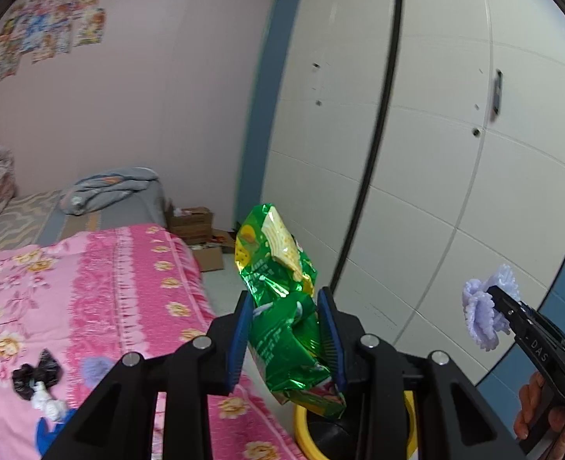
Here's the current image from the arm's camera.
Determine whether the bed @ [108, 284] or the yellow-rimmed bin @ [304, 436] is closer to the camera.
the yellow-rimmed bin

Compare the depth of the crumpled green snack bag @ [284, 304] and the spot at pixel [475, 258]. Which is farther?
the spot at pixel [475, 258]

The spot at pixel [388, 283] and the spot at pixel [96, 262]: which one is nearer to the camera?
the spot at pixel [96, 262]

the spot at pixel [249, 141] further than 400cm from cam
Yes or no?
no

